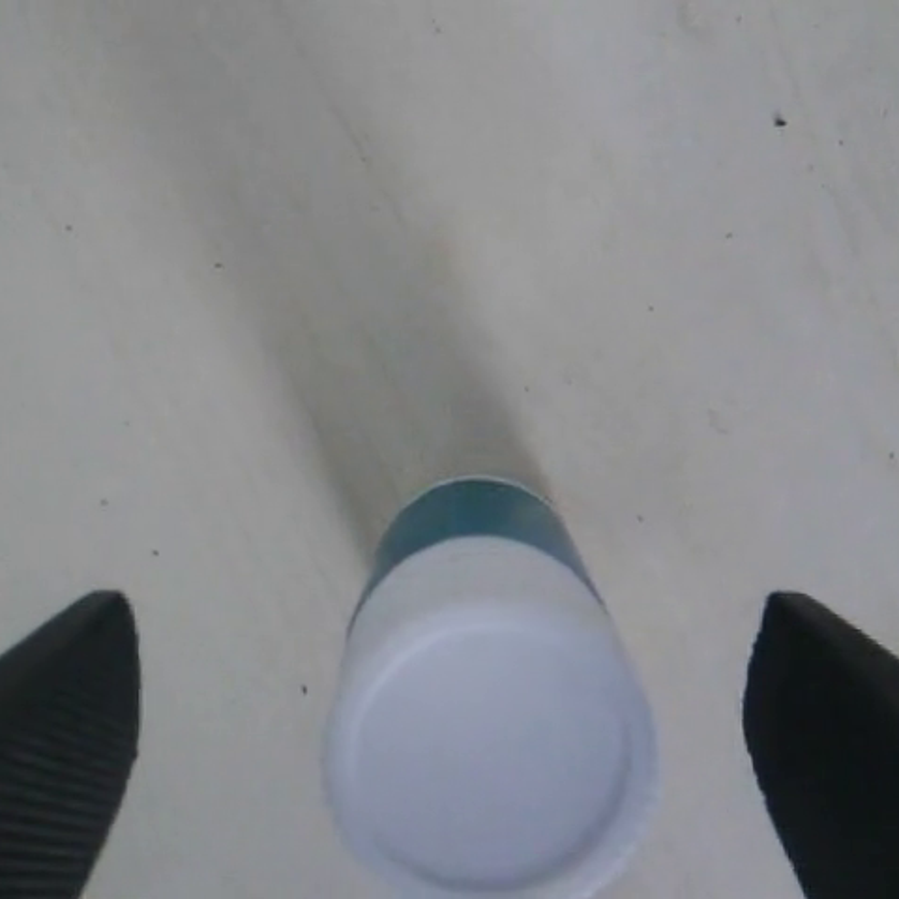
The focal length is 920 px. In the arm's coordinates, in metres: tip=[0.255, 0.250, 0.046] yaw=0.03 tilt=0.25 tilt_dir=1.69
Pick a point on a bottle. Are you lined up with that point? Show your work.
Bottle: pixel (495, 736)
Going straight down, the gripper lands at: (452, 656)
Error right in the image ≈ 0.004 m
Error up in the image ≈ 0.000 m
Image right, in the arm's axes = (cos(yaw), sin(yaw)) = (cos(0.03), sin(0.03)) = (1.000, 0.030)
Image up, in the arm's axes = (-sin(yaw), cos(yaw)) = (-0.030, 1.000)
Move = error right × image right + error up × image up = 0.004 × (1.000, 0.030) + 0.000 × (-0.030, 1.000) = (0.004, 0.000) m
Target = tip + move = (0.255, 0.250) + (0.004, 0.000) = (0.259, 0.250) m
Length of the move = √(0.004² + 0.000²) = 0.004 m
Lined up (within 0.02 m)? 0.004 < 0.02, so yes
